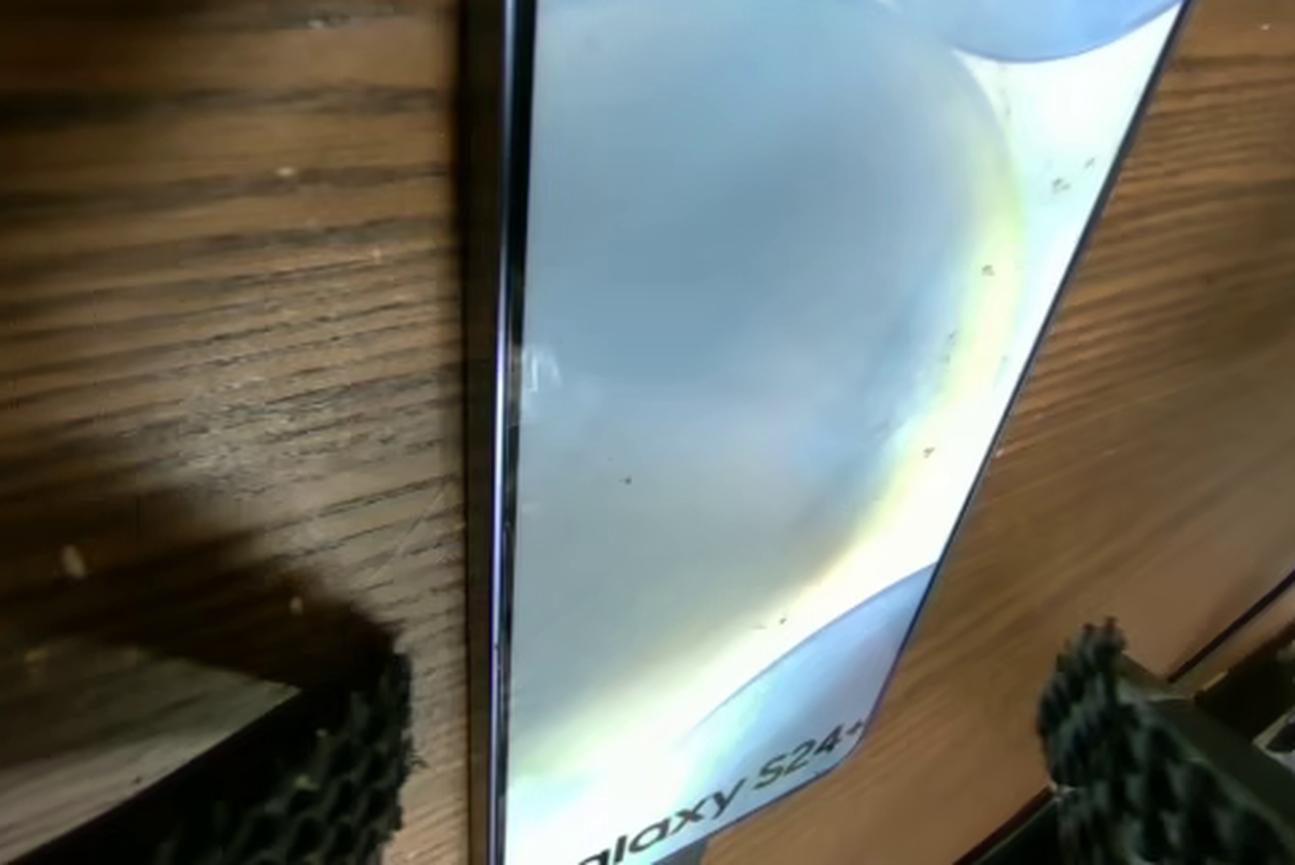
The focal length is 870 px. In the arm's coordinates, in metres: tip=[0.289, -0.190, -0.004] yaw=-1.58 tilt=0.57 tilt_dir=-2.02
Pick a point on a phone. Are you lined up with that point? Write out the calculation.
Phone: at (804, 97)
Where the gripper would land: (632, 607)
Error right in the image ≈ 0.019 m
Error up in the image ≈ 0.059 m
Image right, in the arm's axes = (cos(yaw), sin(yaw)) = (cos(-1.58), sin(-1.58)) = (-0.009, -1.000)
Image up, in the arm's axes = (-sin(yaw), cos(yaw)) = (1.000, -0.009)
Move = error right × image right + error up × image up = 0.019 × (-0.009, -1.000) + 0.059 × (1.000, -0.009) = (0.059, -0.020) m
Goal = tip + move = (0.289, -0.190) + (0.059, -0.020) = (0.348, -0.210) m
Length of the move = √(0.059² + (-0.020)²) = 0.062 m
Lined up (within 0.02 m)? 0.062 ≥ 0.02, so no
